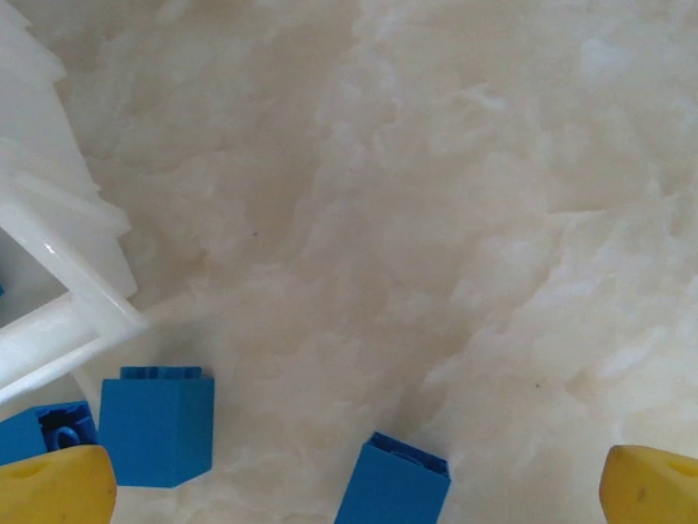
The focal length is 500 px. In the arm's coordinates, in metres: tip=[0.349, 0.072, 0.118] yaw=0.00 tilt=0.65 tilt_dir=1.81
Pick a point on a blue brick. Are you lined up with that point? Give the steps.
Blue brick: at (398, 486)
Where the gripper would land if it went straight down: (404, 420)
Error right in the image ≈ 0.000 m
Error up in the image ≈ -0.019 m
Image right, in the arm's axes = (cos(yaw), sin(yaw)) = (cos(0.00), sin(0.00)) = (1.000, 0.000)
Image up, in the arm's axes = (-sin(yaw), cos(yaw)) = (0.000, 1.000)
Move = error right × image right + error up × image up = 0.000 × (1.000, 0.000) + (-0.019) × (0.000, 1.000) = (0.000, -0.019) m
Goal = tip + move = (0.349, 0.072) + (0.000, -0.019) = (0.349, 0.053) m
Distance to move = √(0.000² + (-0.019)²) = 0.019 m
Lined up (within 0.02 m)? 0.019 < 0.02, so yes
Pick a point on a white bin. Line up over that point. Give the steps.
White bin: at (28, 203)
Where the gripper would land if it went straight down: (404, 420)
Error right in the image ≈ -0.111 m
Error up in the image ≈ 0.071 m
Image right, in the arm's axes = (cos(yaw), sin(yaw)) = (cos(0.00), sin(0.00)) = (1.000, 0.000)
Image up, in the arm's axes = (-sin(yaw), cos(yaw)) = (0.000, 1.000)
Move = error right × image right + error up × image up = -0.111 × (1.000, 0.000) + 0.071 × (0.000, 1.000) = (-0.111, 0.071) m
Goal = tip + move = (0.349, 0.072) + (-0.111, 0.071) = (0.238, 0.143) m
Distance to move = √((-0.111)² + 0.071²) = 0.132 m
Lined up before moving (within 0.02 m)? 0.132 ≥ 0.02, so no
